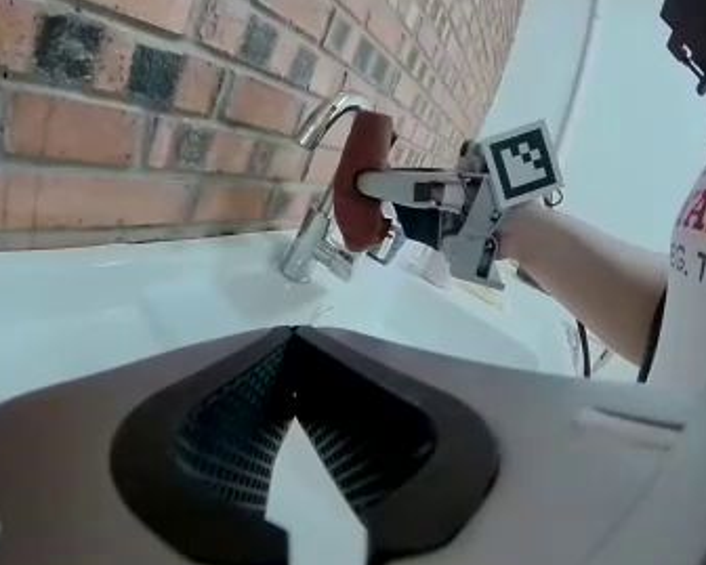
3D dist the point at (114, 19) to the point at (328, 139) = 344 mm
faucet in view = Yes
